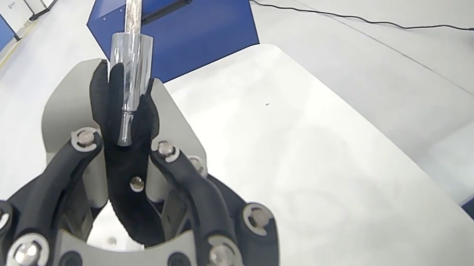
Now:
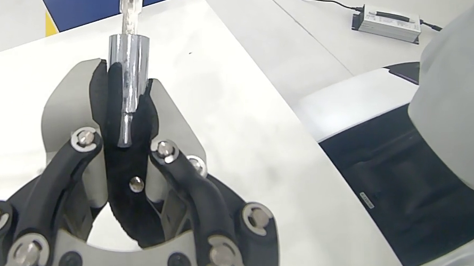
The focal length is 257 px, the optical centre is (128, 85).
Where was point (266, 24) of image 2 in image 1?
[365, 63]
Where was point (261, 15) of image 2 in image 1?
[357, 54]
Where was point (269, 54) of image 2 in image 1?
[378, 97]
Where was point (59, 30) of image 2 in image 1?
hidden
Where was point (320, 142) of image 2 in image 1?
[467, 202]
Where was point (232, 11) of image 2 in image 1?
[320, 56]
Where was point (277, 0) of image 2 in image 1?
[373, 35]
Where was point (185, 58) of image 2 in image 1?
[262, 111]
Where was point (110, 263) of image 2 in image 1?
on the gripper
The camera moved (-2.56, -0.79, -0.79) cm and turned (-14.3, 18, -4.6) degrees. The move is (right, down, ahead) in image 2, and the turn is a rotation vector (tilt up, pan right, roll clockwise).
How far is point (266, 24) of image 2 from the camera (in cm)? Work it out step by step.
Same point in image 1: (365, 63)
Lens distortion: too large to triangulate
Depth by eye ≈ 139.1 cm
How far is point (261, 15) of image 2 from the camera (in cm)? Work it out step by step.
Same point in image 1: (357, 54)
Lens distortion: too large to triangulate
Depth by eye ≈ 143.7 cm
